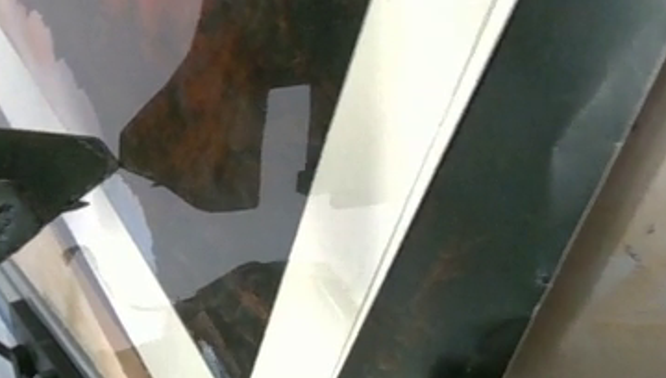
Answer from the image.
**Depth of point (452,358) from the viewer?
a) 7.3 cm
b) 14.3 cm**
b) 14.3 cm

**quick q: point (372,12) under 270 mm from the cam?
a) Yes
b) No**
a) Yes

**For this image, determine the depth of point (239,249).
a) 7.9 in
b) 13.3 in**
a) 7.9 in

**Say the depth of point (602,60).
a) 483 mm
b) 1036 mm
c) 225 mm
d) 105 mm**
d) 105 mm

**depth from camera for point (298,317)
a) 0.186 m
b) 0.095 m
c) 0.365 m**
a) 0.186 m

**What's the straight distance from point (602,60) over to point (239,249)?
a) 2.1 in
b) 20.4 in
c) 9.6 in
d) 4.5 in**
d) 4.5 in

